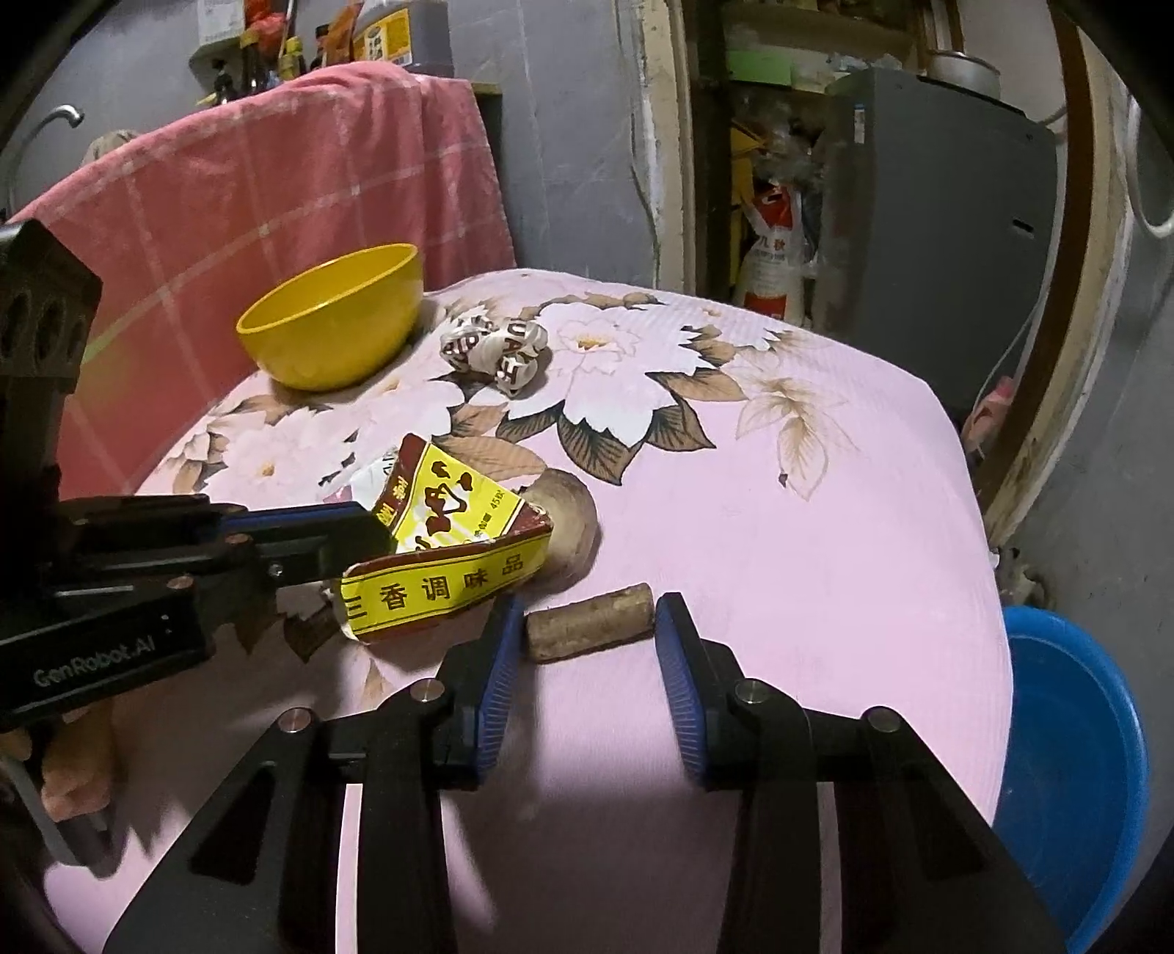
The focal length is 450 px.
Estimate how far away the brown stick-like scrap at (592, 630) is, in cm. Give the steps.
Physical size ≈ 1.3 cm
Endpoints: (584, 601), (597, 649)
Apparent size = √((597 - 584)² + (649 - 601)²) = 50 px
Depth = focal length · physical size / apparent size = 450 · 1.3 / 50 = 11.7 cm
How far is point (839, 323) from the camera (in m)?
0.93
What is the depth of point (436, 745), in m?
0.07
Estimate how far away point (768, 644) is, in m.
0.11
